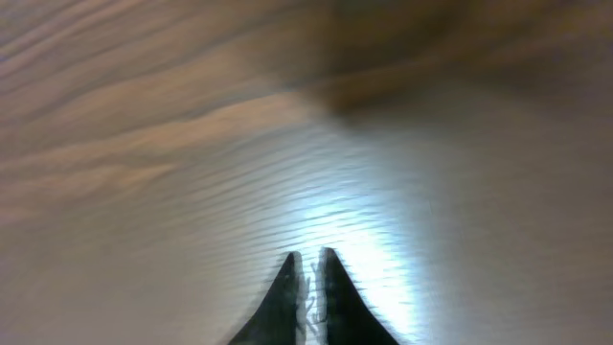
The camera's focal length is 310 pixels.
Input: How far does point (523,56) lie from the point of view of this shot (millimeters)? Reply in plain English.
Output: Looking through the camera, point (523,56) is about 117 mm away.
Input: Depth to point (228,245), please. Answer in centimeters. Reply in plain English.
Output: From where the picture was taken, point (228,245) is about 17 cm away.
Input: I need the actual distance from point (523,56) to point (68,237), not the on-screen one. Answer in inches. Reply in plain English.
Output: The estimated distance from point (68,237) to point (523,56) is 10 in.
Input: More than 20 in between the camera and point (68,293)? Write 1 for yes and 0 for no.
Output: 0
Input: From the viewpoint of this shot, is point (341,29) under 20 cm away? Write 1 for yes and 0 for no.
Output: 1
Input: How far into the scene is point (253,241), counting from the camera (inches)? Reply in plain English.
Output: The distance from the camera to point (253,241) is 7 in.
